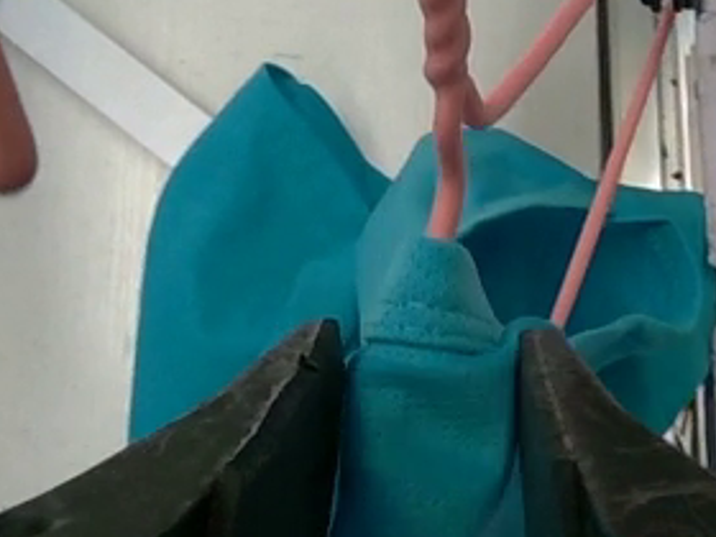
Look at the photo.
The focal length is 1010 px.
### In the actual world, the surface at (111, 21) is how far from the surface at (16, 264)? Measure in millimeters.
123 mm

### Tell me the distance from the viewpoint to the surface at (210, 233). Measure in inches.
16.8 in

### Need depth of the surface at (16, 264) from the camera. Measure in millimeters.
478 mm

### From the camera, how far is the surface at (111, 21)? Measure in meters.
0.490 m

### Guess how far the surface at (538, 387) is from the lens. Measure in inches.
4.5 in

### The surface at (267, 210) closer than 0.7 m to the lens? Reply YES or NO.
YES

